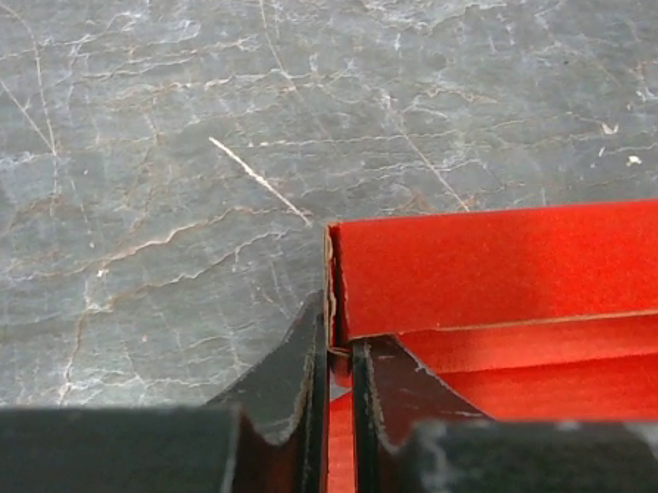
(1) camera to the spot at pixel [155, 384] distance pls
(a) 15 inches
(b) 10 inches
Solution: (b)
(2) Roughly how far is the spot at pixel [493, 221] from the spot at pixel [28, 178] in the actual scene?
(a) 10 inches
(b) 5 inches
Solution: (a)
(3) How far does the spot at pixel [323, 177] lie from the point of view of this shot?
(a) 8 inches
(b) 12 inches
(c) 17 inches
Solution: (b)
